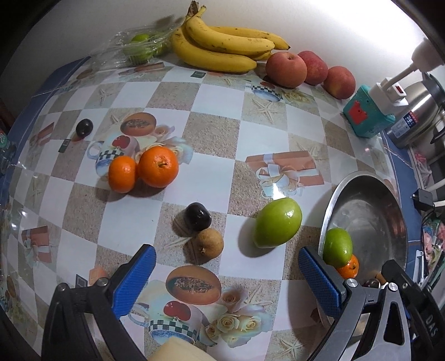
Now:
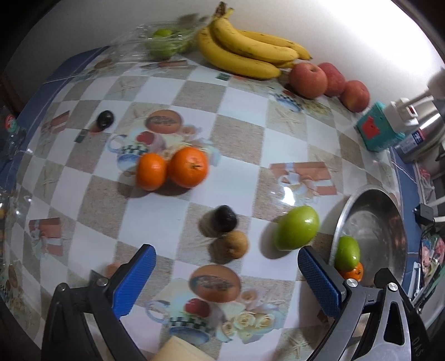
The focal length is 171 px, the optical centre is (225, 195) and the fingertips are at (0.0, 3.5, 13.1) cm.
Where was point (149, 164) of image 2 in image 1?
[120, 167]
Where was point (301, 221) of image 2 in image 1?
[279, 214]
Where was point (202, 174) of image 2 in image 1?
[172, 172]
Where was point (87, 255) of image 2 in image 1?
[72, 260]
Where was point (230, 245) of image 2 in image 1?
[202, 244]
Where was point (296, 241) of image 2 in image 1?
[275, 236]
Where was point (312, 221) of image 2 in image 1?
[292, 213]
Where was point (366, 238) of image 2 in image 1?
[361, 229]
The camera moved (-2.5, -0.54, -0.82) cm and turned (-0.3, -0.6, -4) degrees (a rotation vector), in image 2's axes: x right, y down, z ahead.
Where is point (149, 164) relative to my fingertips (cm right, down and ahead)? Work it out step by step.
In image 1: (120, 167)
Lens distortion: too large to triangulate
Depth ≈ 14.5 cm
Right of the camera ≈ -6.9 cm
Down from the camera ≈ -2.9 cm
Offset = (right, down, depth) - fingertips = (-6.9, -2.9, 14.5) - (0.0, 3.5, 13.1) = (-6.9, -6.4, 1.4) cm
Between the fingers? no
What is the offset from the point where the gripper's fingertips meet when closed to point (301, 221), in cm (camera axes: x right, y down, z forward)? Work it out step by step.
In image 1: (279, 214)
Lens distortion: too large to triangulate
Depth ≈ 14.8 cm
Right of the camera ≈ 7.1 cm
Down from the camera ≈ 2.4 cm
Offset = (right, down, depth) - fingertips = (7.1, 2.4, 14.8) - (0.0, 3.5, 13.1) = (7.1, -1.1, 1.7) cm
Between the fingers? no
